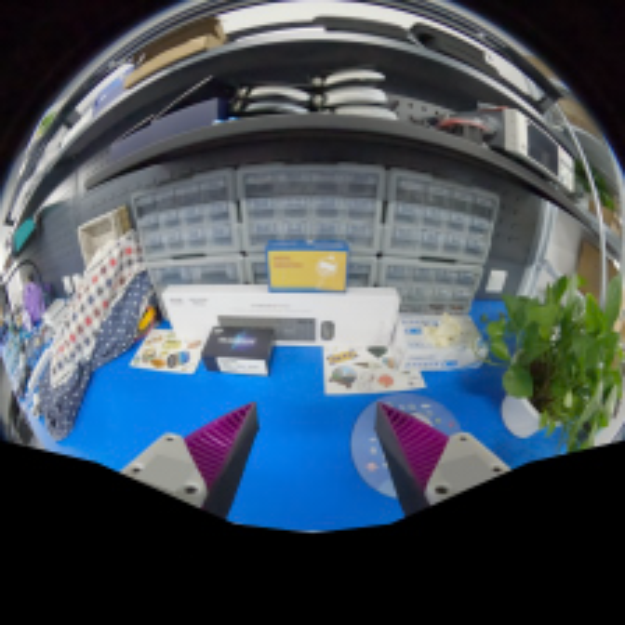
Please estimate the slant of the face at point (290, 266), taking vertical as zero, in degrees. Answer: 5
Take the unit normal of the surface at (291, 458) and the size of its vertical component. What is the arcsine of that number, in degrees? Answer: 90
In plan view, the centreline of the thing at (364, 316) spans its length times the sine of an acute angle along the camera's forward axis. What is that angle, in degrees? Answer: 2
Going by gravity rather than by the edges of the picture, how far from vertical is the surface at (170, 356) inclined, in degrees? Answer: 90
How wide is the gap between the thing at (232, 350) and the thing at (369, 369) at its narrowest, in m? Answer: 0.108
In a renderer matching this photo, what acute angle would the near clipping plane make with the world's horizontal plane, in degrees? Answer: 54
